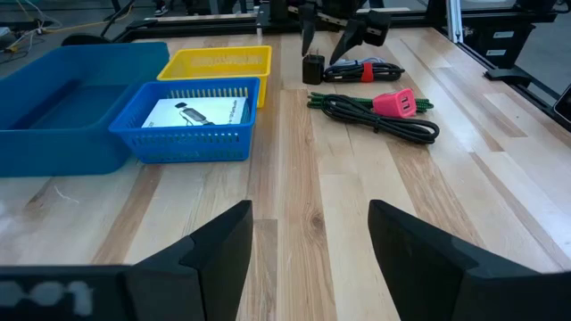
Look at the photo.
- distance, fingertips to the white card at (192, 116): 28 cm.
